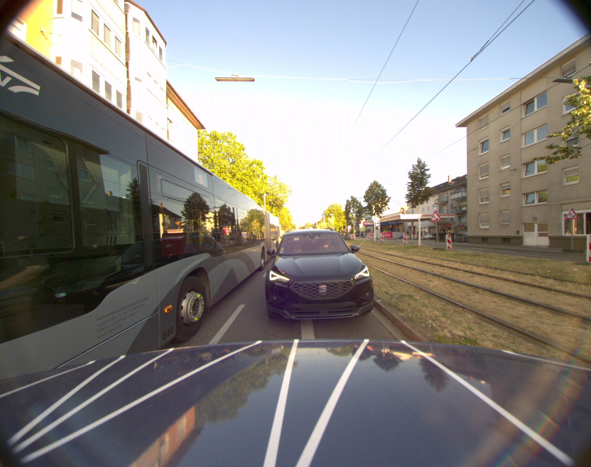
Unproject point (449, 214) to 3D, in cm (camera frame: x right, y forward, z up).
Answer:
(3164, 4306, 453)

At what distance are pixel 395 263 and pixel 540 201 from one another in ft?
65.2

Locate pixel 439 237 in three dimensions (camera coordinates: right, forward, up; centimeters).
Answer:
(2095, 3039, -30)

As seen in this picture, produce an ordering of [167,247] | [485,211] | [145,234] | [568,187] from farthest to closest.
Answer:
[485,211], [568,187], [167,247], [145,234]

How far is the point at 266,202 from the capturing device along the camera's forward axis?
161 feet

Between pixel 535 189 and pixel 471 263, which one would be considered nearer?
pixel 471 263

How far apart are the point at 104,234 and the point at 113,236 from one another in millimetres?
86

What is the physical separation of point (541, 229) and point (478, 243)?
19.4 feet

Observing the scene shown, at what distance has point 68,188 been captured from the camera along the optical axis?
5.12 ft

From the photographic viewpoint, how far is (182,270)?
286 cm

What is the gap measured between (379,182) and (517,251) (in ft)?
49.5

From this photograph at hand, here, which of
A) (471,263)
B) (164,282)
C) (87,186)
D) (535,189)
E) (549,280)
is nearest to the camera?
(87,186)

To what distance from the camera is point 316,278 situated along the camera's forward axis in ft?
11.1

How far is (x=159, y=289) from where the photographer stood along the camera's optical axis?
2417 mm

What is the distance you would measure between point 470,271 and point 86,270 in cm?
1088

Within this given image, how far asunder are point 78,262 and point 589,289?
34.5ft

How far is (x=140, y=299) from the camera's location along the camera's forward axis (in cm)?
211

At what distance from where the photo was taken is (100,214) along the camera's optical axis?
1.81m

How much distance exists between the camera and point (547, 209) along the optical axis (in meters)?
17.0

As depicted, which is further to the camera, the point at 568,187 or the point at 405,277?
the point at 568,187

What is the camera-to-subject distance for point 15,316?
4.75ft

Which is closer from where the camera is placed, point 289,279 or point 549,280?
point 289,279

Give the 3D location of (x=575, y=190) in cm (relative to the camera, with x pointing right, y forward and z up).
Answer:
(2049, 1525, 329)
